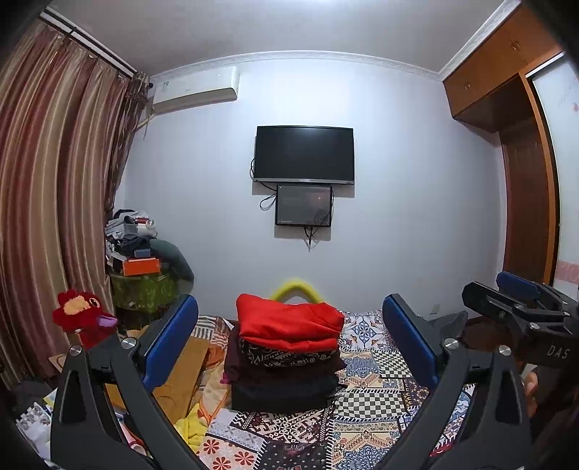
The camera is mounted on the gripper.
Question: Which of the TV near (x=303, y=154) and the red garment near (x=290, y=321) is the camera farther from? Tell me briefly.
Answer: The TV is more distant.

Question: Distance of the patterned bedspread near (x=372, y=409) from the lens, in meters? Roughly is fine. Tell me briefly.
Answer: Estimated at 0.4 m.

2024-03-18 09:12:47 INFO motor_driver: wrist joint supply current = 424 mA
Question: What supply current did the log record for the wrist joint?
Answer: The log recorded a supply current of 424 mA.

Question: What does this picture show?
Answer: A gripper's dark arms with blue pads reach into a bedroom with a stack of folded cloth on a patterned bedspread, screens on the far wall and striped curtains on the left.

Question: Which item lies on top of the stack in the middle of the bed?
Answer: A red folded cloth

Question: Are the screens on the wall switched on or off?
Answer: Switched off

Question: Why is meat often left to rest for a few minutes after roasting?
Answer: Resting helps the meat hold on to its juices when it is cut.

